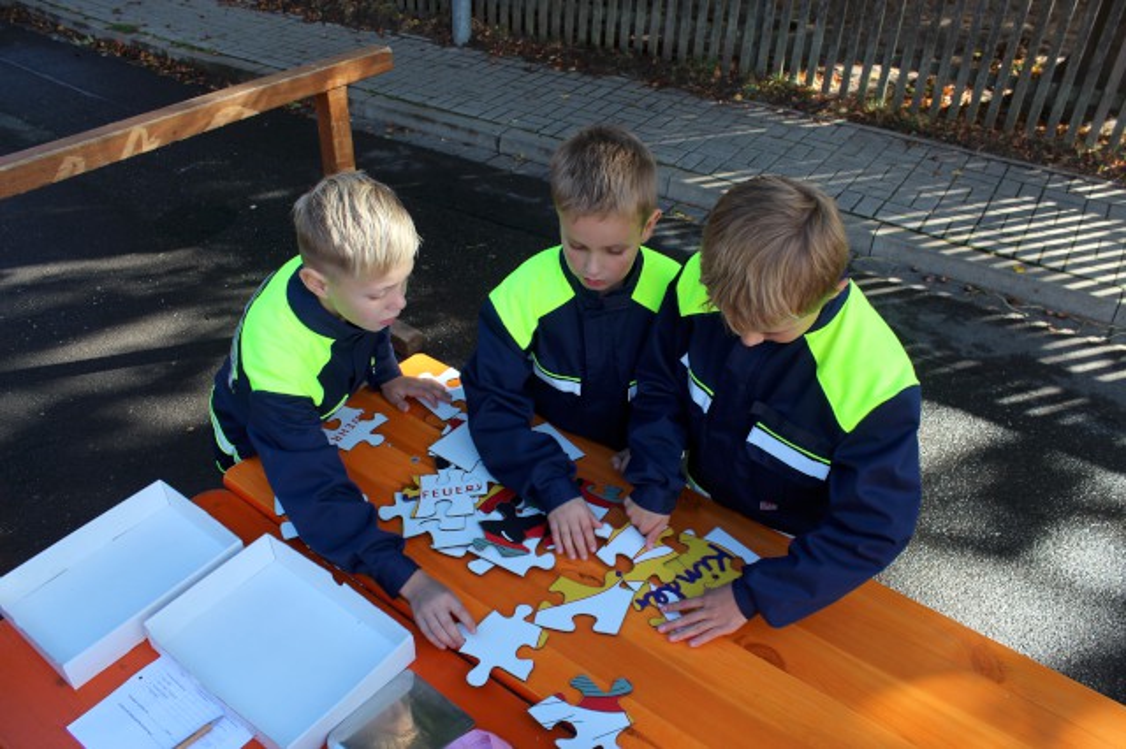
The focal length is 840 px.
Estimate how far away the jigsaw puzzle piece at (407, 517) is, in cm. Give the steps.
Endpoints: (394, 493), (432, 531)
Physical size: about 15.1 cm
Size in the image = sqrt((432 - 394)^2 + (531 - 493)^2) = 54 px
Distance = focal length * physical size / size in the image = 840 * 15.1 / 54 = 234.9 cm
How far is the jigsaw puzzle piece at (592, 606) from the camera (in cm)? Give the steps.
Endpoints: (534, 622), (637, 589)
Physical size: about 26.9 cm
Size in the image = sqrt((637 - 534)^2 + (622 - 589)^2) = 108 px
Distance = focal length * physical size / size in the image = 840 * 26.9 / 108 = 209.2 cm
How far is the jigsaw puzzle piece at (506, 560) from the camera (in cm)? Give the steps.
Endpoints: (467, 562), (555, 564)
Physical size: about 23.1 cm
Size in the image = sqrt((555 - 467)^2 + (564 - 562)^2) = 88 px
Distance = focal length * physical size / size in the image = 840 * 23.1 / 88 = 220.5 cm
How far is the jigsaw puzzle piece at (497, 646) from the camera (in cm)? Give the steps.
Endpoints: (462, 645), (543, 644)
Physical size: about 19.1 cm
Size in the image = sqrt((543 - 462)^2 + (645 - 644)^2) = 81 px
Distance = focal length * physical size / size in the image = 840 * 19.1 / 81 = 198.1 cm
